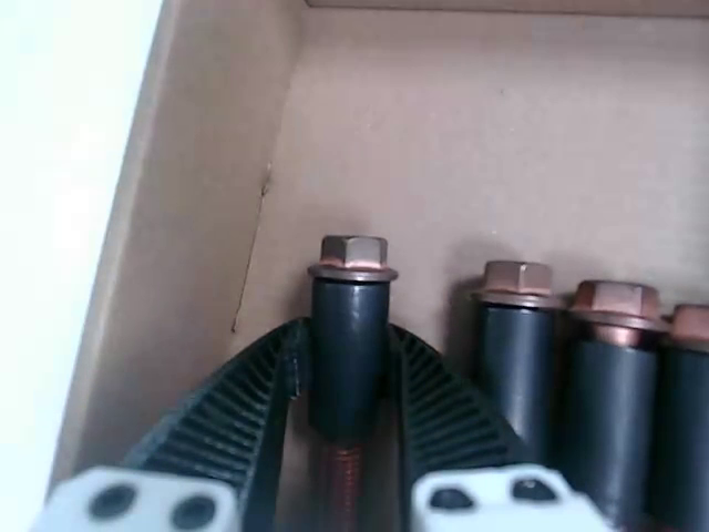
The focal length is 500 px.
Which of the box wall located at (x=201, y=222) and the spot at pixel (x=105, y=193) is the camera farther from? the spot at pixel (x=105, y=193)
